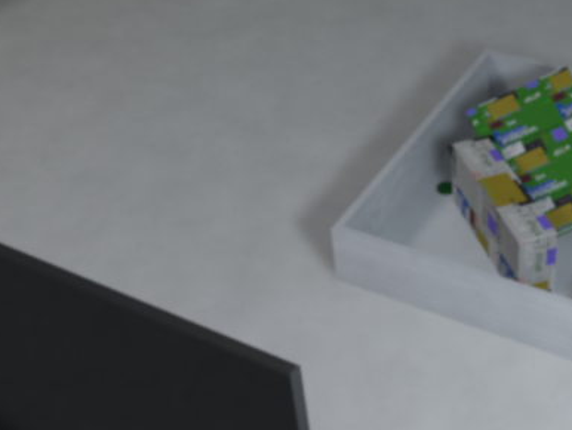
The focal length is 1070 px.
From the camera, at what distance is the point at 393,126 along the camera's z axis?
1.399 metres

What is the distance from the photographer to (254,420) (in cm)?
51.1

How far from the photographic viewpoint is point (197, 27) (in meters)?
1.652

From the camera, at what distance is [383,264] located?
3.693 ft

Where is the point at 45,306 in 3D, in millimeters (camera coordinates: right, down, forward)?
(-124, 47, 562)

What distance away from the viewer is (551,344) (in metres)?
1.057

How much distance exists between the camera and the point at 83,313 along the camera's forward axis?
0.543 metres

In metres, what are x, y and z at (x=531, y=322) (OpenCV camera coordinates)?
(0.246, 0.108, 1.054)

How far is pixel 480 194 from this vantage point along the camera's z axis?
1.154m

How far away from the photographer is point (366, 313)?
1.139 meters

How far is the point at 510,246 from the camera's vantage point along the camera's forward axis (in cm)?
109.9
